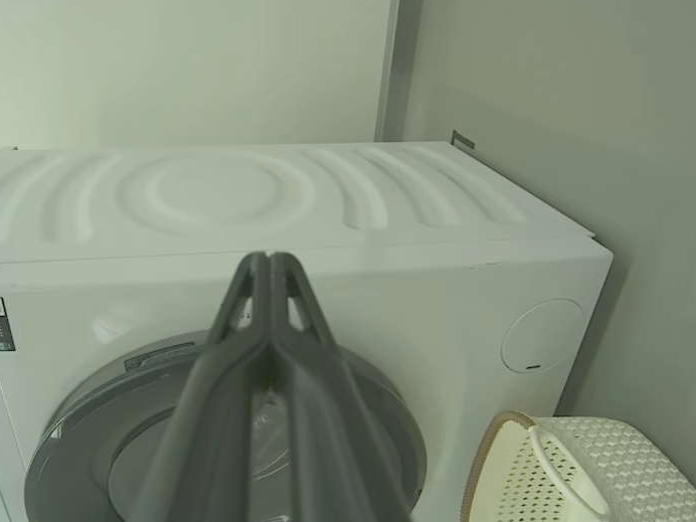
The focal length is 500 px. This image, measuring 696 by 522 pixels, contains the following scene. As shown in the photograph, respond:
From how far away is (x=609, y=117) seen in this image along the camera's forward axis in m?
0.616

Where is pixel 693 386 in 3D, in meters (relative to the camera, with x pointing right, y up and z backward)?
(0.319, -0.118, -0.524)

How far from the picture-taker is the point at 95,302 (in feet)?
1.468

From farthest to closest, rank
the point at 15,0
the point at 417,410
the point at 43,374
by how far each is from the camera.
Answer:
the point at 15,0, the point at 417,410, the point at 43,374

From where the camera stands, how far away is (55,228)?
1.727 feet

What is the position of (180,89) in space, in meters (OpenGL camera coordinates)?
(-0.341, 0.354, -0.978)

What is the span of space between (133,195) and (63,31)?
511 mm

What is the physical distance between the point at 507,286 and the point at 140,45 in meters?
0.803

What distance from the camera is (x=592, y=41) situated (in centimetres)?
63.5

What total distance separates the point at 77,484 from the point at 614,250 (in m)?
0.664

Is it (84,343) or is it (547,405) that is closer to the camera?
(84,343)

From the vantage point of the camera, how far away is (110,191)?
2.008 ft

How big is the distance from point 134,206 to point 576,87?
559 millimetres

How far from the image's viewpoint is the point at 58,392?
471mm

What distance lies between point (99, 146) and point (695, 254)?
0.973 metres

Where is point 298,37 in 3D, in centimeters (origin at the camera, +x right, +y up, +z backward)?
(-10.3, 45.9, -102.1)

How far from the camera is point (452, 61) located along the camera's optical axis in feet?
3.018

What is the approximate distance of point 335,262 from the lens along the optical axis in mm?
525

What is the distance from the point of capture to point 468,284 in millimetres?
571

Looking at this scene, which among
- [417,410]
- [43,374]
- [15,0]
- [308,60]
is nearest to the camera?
[43,374]

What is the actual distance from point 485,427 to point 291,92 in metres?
0.750

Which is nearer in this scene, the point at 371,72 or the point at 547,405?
the point at 547,405
